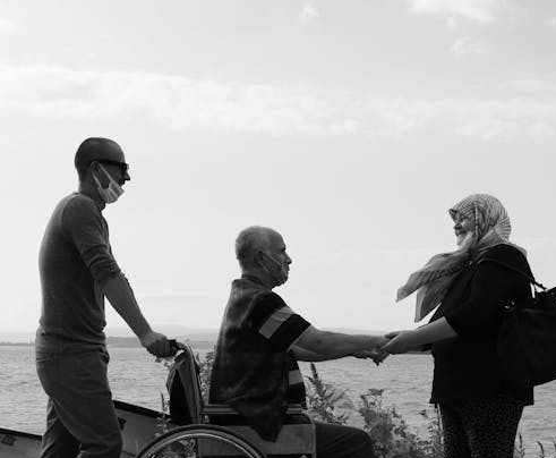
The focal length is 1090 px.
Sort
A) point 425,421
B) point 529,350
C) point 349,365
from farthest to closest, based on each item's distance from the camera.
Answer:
point 349,365
point 425,421
point 529,350

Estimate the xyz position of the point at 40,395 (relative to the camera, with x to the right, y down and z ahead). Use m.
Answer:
(-8.05, 5.62, 36.84)

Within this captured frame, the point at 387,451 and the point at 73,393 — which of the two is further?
the point at 387,451

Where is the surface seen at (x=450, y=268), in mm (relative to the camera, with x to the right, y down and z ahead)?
(885, 201, 5557)

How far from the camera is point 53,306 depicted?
5.56m

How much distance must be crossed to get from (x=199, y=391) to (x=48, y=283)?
1014mm

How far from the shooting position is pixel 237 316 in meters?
5.22

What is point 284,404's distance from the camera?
204 inches

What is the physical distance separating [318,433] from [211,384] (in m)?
0.59

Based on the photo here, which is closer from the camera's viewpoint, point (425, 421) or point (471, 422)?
point (471, 422)

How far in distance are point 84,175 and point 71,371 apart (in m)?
1.03

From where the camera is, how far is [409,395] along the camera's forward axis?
32.3 metres

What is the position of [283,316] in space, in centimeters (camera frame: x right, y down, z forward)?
(3, 41, 512)

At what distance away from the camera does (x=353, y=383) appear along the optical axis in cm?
3632

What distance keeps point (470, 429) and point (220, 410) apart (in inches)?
49.1

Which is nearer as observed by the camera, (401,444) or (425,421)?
(401,444)

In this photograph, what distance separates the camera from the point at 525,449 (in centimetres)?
1776

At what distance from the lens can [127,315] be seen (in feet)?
17.6

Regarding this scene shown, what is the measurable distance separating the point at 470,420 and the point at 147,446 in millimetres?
1590

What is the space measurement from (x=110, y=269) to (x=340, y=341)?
120cm

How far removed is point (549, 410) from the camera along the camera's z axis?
30.5 meters

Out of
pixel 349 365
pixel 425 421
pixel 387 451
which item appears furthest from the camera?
pixel 349 365

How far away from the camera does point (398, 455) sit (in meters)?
8.36
